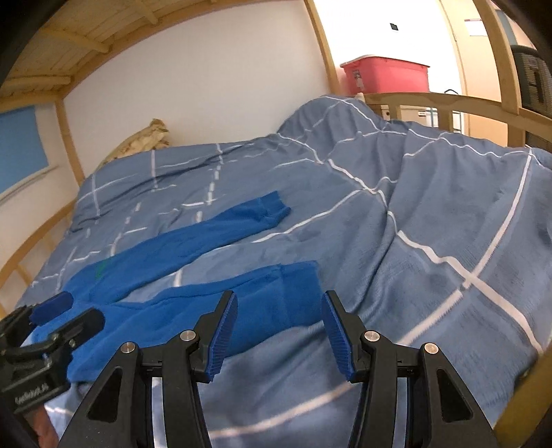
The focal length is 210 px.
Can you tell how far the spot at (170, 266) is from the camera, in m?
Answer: 0.326m or so.
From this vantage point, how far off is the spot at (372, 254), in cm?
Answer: Depth: 19.8cm.
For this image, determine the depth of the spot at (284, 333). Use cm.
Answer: The depth is 14.6cm.
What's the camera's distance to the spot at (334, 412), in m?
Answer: 0.093m, roughly.
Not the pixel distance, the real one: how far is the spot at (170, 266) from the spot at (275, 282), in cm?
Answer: Close to 22.3cm.
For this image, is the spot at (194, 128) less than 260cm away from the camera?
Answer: Yes.
